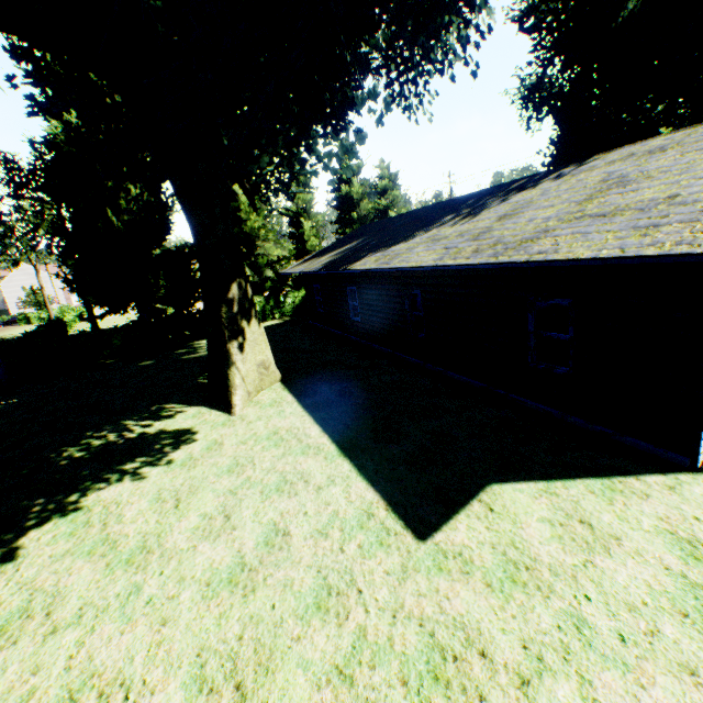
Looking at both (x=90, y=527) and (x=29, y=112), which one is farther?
(x=29, y=112)

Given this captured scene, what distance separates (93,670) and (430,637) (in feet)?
12.6

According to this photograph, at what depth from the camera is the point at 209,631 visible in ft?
14.0

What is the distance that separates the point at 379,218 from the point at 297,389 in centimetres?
2829

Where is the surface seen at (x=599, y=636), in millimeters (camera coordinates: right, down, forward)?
(2559, 2944, 3631)

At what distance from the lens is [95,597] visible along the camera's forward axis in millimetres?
4984

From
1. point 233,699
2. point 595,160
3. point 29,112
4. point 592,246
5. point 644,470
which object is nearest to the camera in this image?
point 233,699

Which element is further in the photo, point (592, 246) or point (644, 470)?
point (644, 470)

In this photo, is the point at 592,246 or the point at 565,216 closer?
the point at 592,246

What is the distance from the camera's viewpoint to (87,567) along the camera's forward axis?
18.2ft

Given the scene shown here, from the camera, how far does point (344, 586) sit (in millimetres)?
4594

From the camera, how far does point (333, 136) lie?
1581 centimetres

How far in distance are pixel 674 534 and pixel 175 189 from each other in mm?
13277

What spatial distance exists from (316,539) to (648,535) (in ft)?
15.0

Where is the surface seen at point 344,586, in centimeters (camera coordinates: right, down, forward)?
(-9, 306, 459)

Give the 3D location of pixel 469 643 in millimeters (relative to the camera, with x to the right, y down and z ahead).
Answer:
(1257, 3105, 3742)

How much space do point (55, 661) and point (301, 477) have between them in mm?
3987

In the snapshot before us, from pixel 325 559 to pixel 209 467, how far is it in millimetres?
4035

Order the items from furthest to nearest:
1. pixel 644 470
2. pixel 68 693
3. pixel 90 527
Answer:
pixel 90 527, pixel 644 470, pixel 68 693

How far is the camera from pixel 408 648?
3.78 meters

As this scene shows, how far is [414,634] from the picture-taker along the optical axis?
12.8 feet

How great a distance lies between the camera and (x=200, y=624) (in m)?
4.37

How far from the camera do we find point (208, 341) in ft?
39.2
